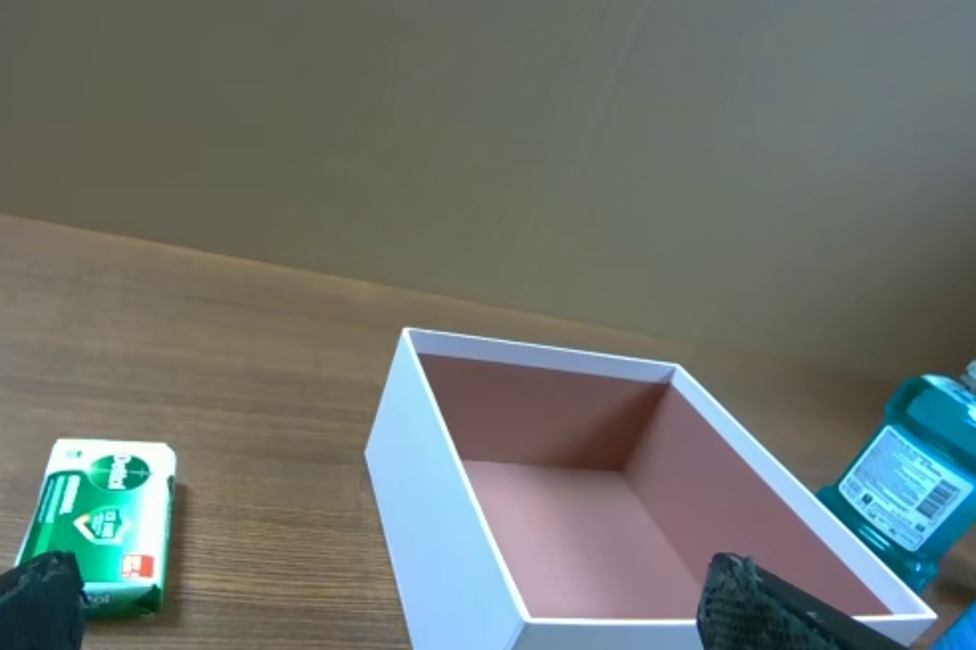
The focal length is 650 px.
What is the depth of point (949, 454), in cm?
38.1
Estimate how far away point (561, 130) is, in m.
0.580
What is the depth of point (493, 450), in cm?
42.0
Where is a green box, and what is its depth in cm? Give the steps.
Pixel: (104, 511)
Opposite edges: (32, 520), (167, 534)
Span in the image = sqrt((167 - 32)^2 + (534 - 520)^2) = 136 px
Physical span: about 5.5 cm
Depth = focal length * physical span / span in the image = 650 * 5.5 / 136 = 26.3 cm
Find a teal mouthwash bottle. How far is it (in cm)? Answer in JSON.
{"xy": [943, 458], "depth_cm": 38.1}
